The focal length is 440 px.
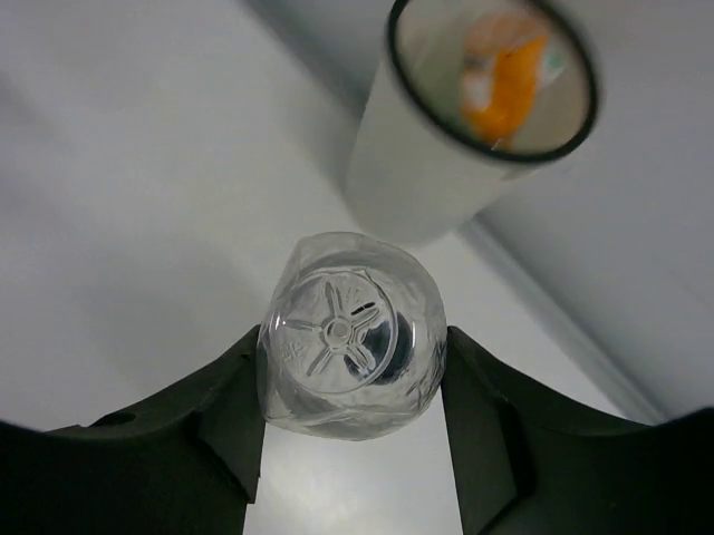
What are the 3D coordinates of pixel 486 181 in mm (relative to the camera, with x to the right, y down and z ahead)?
(97, -73, 349)

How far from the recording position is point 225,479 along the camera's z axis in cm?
9.1

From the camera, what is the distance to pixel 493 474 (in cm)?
8.6

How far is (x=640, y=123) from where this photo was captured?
0.396 meters

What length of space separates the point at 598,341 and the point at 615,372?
0.053 m

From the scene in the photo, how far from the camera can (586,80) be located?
0.372 meters

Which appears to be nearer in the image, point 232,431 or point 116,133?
point 232,431

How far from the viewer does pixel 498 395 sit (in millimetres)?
87

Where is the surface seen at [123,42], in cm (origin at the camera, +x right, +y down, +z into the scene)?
(-31.4, -29.9, 56.3)

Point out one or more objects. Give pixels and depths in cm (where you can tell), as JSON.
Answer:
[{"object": "bin", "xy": [413, 190], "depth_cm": 39.5}, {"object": "orange bottle", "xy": [508, 78], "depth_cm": 38.0}, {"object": "clear plastic bottle", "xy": [351, 334]}]

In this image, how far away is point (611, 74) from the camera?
38.8 cm

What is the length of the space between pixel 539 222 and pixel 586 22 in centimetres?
23.0

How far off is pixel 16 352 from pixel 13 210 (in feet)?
0.507

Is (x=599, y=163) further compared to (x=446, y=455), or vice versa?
(x=446, y=455)

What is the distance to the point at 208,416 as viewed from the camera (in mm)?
81

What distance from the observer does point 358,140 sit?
17.53 inches

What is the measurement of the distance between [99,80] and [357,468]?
1.821 ft

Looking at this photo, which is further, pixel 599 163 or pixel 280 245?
pixel 280 245
